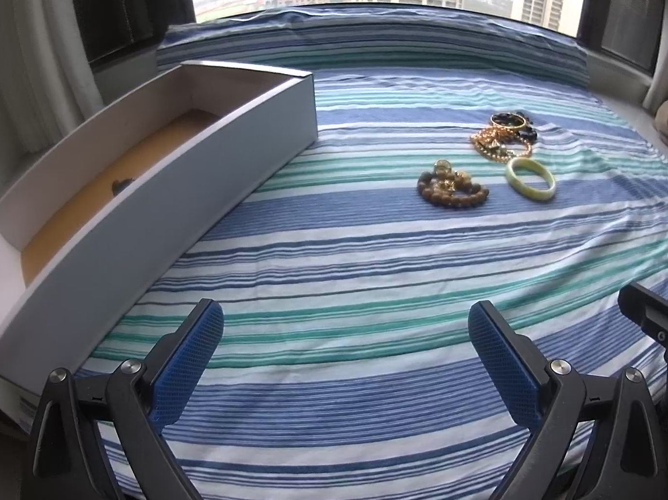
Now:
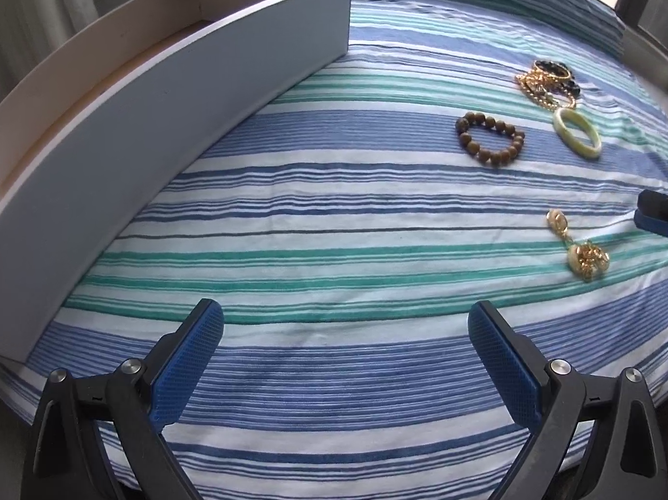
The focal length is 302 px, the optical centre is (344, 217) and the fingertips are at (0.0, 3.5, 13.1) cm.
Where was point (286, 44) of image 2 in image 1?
[261, 141]
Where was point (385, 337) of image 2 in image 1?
[345, 374]
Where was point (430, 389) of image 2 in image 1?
[384, 413]
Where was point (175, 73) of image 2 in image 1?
[174, 175]
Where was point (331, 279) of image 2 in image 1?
[302, 332]
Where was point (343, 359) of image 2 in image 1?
[314, 391]
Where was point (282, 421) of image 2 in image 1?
[268, 439]
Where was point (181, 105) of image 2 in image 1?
[181, 200]
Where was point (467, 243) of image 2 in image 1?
[414, 297]
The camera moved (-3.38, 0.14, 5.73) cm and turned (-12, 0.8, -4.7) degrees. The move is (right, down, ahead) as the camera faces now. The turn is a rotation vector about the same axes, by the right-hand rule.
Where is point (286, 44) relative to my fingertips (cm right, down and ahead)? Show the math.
Match in image 1: (261, 141)
Lens distortion: too large to triangulate
Depth by eye ~ 24.0 cm
Right of the camera ~ -5.3 cm
Down from the camera ~ -15.9 cm
From the fingertips = (right, down, depth) - fingertips = (-5.3, -15.9, 24.0) - (0.0, 3.5, 13.1) = (-5.3, -19.4, 10.9) cm
If I closed now, would that point be between the fingertips? no
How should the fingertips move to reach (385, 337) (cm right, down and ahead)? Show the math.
Match in image 1: (345, 374)
Lens distortion: large, but it has little effect on this depth
Without the rotation = (345, 374) rotated by (12, -0.8, 4.7) degrees = (331, 300)
Disparity in x = 331 - 385 = -54 px
Pixels from centre = 331 - 344 = -13 px
Depth = (focal length * move right - pixels from centre * move ahead) / disparity = (302 * (-3.38) - (-13) * 5.73) / (-54) = (-1020.76 - (-74.49)) / (-54) = -946.27 / (-54) = 17.5 cm
Right of the camera ~ 2.5 cm
Down from the camera ~ 7.4 cm
From the fingertips = (right, down, depth) - fingertips = (2.5, 7.4, 17.5) - (0.0, 3.5, 13.1) = (2.5, 3.9, 4.4) cm
If I closed now, would that point be between the fingertips? no
